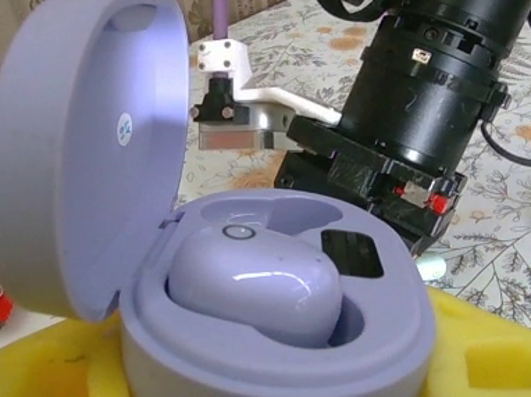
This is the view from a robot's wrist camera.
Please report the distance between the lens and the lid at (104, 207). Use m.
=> 0.076 metres
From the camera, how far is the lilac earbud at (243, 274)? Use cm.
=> 6.0 centimetres
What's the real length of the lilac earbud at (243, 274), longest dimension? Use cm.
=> 2.0 centimetres
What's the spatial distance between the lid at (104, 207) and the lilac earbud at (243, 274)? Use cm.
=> 2.6 centimetres
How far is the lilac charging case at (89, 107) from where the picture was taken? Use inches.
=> 2.8 inches
